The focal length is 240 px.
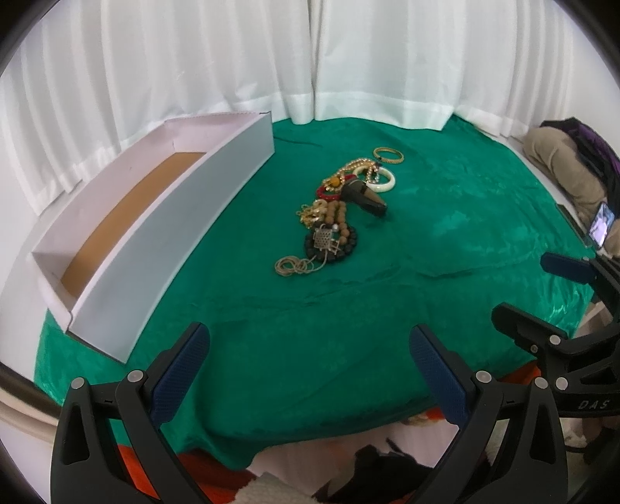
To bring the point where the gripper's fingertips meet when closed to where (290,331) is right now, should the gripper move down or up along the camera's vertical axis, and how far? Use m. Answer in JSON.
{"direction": "down", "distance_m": 0.041}

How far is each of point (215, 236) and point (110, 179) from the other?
0.334m

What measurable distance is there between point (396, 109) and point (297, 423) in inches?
29.32

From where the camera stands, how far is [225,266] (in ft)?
0.966

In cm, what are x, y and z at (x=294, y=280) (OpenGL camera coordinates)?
(-1.5, -2.9, -27.7)

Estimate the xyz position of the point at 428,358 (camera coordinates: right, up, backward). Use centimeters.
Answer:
(5.1, -4.4, -8.5)

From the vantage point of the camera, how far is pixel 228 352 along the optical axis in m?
0.215

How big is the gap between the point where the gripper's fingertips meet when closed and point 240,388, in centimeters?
12.8

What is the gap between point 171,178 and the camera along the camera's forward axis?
454mm

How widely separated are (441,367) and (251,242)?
0.935 feet

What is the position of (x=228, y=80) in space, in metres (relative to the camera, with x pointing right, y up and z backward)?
(-0.216, 0.479, -0.496)

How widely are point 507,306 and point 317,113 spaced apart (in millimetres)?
670

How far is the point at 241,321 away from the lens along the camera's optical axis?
238 millimetres

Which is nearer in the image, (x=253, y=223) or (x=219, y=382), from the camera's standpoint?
(x=219, y=382)

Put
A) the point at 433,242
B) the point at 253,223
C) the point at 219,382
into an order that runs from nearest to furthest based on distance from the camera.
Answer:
1. the point at 219,382
2. the point at 433,242
3. the point at 253,223

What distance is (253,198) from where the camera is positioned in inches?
15.18

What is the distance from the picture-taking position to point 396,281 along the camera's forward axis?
0.861 feet

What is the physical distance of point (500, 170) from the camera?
0.450 metres

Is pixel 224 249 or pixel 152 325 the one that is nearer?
pixel 152 325

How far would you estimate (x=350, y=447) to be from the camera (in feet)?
1.884

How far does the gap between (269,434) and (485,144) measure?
89.6cm

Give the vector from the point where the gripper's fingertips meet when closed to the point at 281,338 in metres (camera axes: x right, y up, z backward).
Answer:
(-0.026, -0.047, -0.096)

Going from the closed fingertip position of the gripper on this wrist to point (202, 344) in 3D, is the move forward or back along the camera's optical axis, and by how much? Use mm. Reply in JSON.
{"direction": "back", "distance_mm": 35}

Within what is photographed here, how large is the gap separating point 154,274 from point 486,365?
1.333 ft

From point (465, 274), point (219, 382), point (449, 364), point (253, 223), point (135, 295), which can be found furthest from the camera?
point (253, 223)

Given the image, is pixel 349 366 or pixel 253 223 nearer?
pixel 349 366

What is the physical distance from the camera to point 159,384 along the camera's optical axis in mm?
61
